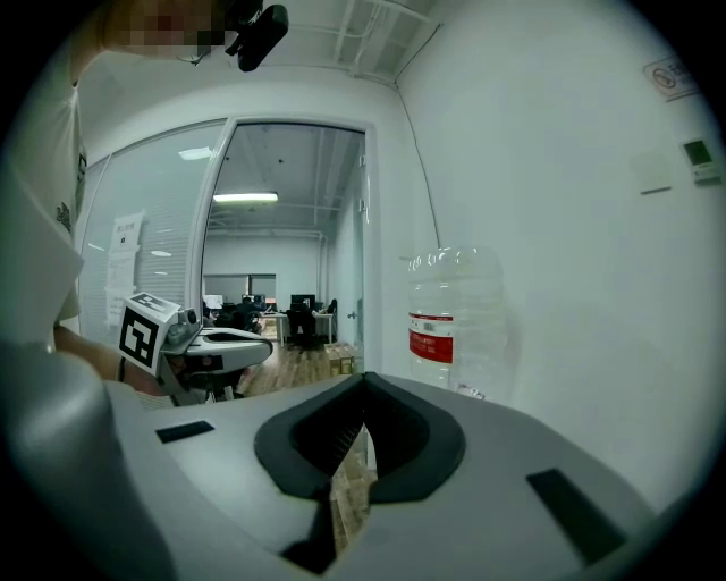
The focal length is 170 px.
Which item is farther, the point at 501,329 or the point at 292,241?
the point at 292,241

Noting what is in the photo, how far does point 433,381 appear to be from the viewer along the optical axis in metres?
0.373

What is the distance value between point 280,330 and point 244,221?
116.19 inches

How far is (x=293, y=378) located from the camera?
2179 millimetres

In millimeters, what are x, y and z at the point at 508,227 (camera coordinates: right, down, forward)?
(462, -201, 439)

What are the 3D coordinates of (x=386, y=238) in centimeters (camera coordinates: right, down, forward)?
(11.7, -28.2, 92.4)

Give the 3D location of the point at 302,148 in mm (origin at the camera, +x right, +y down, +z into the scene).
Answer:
(-1016, -2294, 2219)

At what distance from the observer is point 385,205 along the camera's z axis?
93.1 centimetres

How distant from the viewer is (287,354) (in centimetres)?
307.7

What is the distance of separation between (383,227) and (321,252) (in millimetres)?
3736

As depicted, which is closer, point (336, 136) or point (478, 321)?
point (478, 321)

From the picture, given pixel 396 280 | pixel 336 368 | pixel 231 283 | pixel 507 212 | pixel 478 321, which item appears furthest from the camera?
pixel 231 283

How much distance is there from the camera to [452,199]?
26.23 inches

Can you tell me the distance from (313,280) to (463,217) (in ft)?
13.305

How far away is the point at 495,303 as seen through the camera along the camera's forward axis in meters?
0.325

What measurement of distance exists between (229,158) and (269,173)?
78.2 centimetres

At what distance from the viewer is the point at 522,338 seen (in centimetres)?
40.2

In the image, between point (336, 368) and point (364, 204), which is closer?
point (364, 204)

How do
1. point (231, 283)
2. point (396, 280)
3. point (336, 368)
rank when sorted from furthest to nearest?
point (231, 283) → point (336, 368) → point (396, 280)

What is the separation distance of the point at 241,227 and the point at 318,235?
206.0 centimetres

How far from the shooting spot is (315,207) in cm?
341.3

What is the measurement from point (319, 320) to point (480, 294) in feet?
13.011

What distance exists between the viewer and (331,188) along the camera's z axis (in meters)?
3.116
